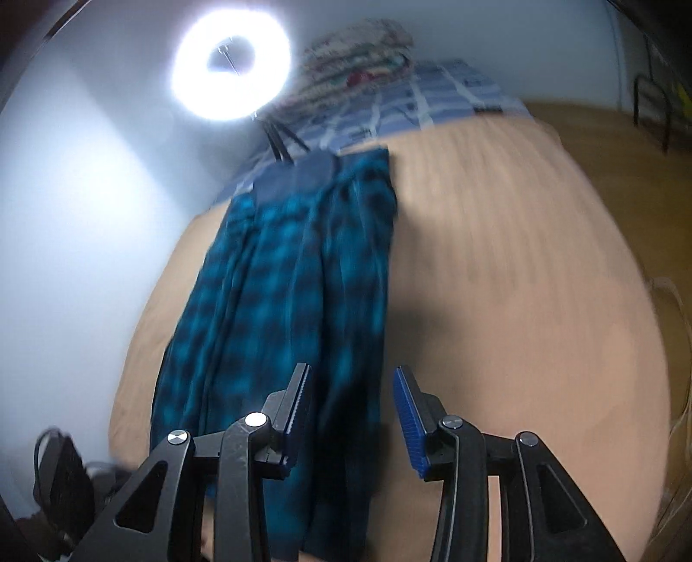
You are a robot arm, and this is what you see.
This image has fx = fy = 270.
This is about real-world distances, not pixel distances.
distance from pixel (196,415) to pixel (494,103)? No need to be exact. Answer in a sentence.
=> From pixel (196,415) to pixel (494,103) it is 873 millimetres.
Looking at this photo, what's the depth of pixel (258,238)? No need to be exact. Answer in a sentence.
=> Pixel (258,238) appears at a camera distance of 435 millimetres.
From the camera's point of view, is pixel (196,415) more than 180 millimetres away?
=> Yes.
